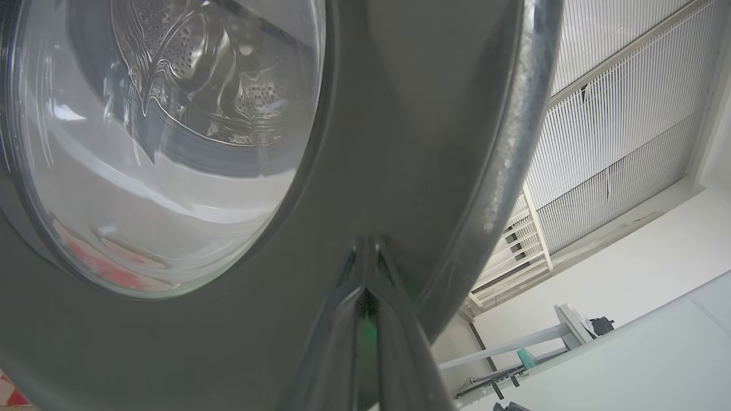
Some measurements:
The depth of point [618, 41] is 1.34 meters.
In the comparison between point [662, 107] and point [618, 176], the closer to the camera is point [662, 107].
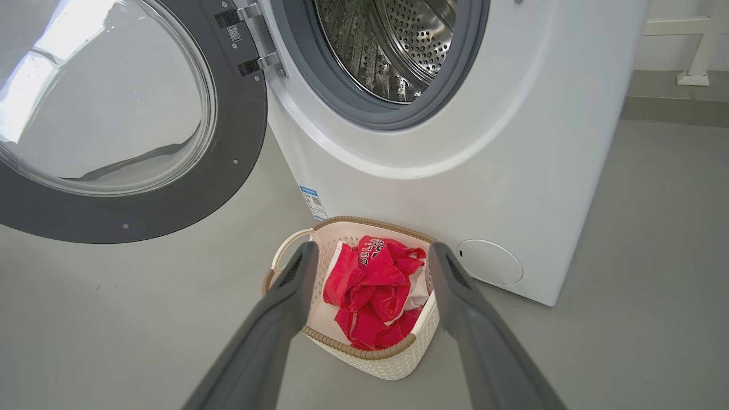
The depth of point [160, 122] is 0.42 meters.
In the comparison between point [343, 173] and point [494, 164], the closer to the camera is point [494, 164].
